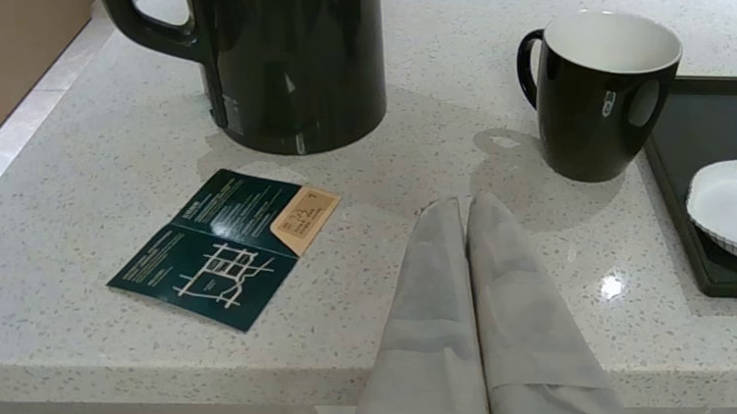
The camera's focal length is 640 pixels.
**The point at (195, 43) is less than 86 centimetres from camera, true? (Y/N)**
Y

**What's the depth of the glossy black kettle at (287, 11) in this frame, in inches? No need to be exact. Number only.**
17

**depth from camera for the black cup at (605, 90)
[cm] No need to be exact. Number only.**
40

